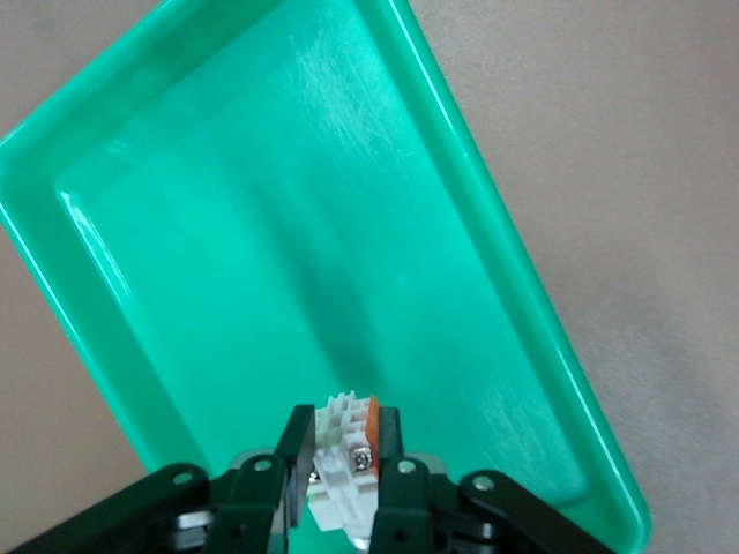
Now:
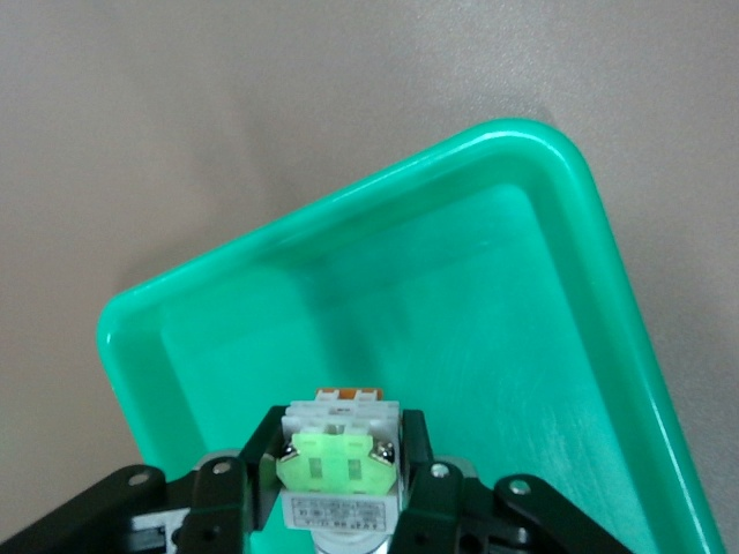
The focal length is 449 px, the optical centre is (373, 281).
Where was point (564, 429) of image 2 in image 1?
[405, 194]
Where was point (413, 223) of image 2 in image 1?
[255, 26]
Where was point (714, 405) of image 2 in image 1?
[517, 143]
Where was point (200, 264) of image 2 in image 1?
[66, 90]
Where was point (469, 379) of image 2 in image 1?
[322, 165]
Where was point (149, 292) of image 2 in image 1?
[25, 130]
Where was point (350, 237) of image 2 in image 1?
[201, 48]
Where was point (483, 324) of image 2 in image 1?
[325, 110]
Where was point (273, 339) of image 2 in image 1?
[152, 169]
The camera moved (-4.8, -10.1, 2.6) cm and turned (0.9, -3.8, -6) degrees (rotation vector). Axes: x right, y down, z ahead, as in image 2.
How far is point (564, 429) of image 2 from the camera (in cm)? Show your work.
Same point in image 1: (405, 194)
Lens distortion: small
Without the rotation = (405, 194) rotated by (-0.9, 3.8, 6) degrees = (444, 206)
Disparity in y = 206 − 429 = -223 px
Pixels from centre = 206 − 281 = -75 px
Depth = (focal length × move down − pixels from centre × move ahead) ÷ disparity = (449 × (-10.1) − (-75) × 2.6) ÷ (-223) = (-4534.9 − (-195)) ÷ (-223) = -4339.9 ÷ (-223) = 19.5 cm
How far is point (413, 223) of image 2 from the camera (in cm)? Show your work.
Same point in image 1: (255, 26)
Lens distortion: small
Without the rotation = (255, 26) rotated by (-0.9, 3.8, 6) degrees = (313, 29)
Disparity in y = 29 − 223 = -194 px
Pixels from centre = 29 − 281 = -252 px
Depth = (focal length × move down − pixels from centre × move ahead) ÷ disparity = (449 × (-10.1) − (-252) × 2.6) ÷ (-194) = (-4534.9 − (-655.2)) ÷ (-194) = -3879.7 ÷ (-194) = 20.0 cm
